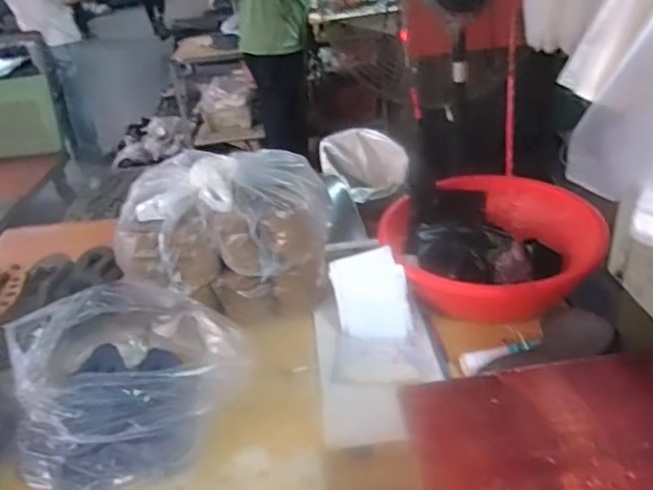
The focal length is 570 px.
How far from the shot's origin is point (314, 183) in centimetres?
116.9

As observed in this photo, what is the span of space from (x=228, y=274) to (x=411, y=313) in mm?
357

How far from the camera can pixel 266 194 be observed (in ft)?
3.540

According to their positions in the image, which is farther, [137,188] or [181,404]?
[137,188]

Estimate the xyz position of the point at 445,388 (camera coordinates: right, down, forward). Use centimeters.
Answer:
(13.3, 16.0, 63.9)

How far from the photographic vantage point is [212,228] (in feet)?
3.467

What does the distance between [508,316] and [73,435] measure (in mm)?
773

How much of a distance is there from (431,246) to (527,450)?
23.38 inches

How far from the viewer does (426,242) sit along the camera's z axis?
3.710 feet

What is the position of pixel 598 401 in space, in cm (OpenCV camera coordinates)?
(29.5, 16.9, 62.1)

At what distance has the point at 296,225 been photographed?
1075 millimetres

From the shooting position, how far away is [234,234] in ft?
3.448

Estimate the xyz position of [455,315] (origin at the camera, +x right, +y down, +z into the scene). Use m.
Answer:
(0.247, 0.135, 1.101)

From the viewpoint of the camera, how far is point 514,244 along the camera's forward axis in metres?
1.098

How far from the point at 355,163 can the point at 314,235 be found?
1.622m

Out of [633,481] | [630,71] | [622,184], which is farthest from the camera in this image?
[622,184]

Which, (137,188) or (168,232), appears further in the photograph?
(137,188)

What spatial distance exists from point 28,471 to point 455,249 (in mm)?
807

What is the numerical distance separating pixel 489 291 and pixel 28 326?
79.3 centimetres

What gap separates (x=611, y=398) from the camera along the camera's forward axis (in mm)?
626

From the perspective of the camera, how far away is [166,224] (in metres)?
1.051

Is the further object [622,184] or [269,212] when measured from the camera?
[269,212]

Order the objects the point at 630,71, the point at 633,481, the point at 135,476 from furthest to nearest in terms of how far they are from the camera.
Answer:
the point at 135,476 > the point at 630,71 > the point at 633,481
